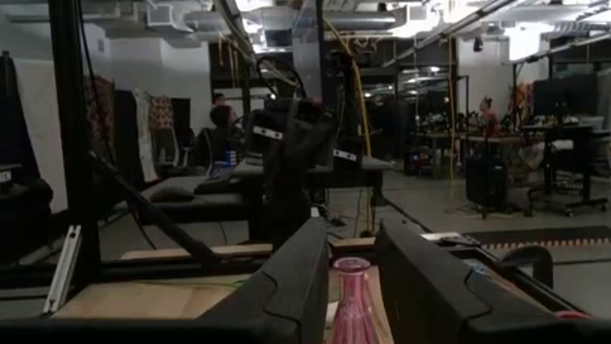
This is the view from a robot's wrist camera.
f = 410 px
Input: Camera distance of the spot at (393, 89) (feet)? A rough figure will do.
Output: 18
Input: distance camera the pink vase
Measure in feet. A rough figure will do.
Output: 1
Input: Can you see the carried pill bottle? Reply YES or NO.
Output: NO
